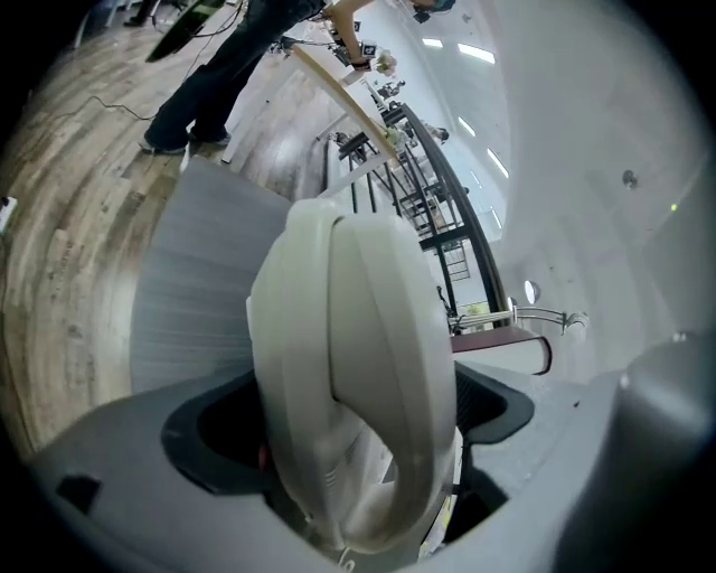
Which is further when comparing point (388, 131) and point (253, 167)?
point (253, 167)

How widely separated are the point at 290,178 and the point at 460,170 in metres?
5.144

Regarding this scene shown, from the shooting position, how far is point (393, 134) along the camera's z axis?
0.761 m

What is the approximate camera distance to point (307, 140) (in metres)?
1.404

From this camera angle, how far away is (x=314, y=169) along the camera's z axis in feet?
4.560

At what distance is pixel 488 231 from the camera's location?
3943 millimetres

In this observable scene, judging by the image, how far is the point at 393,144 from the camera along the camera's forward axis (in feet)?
2.621

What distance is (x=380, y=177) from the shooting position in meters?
2.158

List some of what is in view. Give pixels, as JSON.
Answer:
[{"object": "handset", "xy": [348, 370]}]

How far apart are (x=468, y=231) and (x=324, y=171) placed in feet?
4.677

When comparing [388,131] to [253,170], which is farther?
[253,170]

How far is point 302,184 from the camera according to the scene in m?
1.229

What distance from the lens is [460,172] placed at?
3978 mm

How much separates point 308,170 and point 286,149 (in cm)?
26.8

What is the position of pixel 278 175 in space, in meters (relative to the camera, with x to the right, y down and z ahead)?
(-0.592, -0.802, 1.054)

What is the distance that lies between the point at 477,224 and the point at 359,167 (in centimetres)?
77.5

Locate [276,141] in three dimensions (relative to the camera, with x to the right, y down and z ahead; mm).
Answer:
(-686, -1201, 1095)
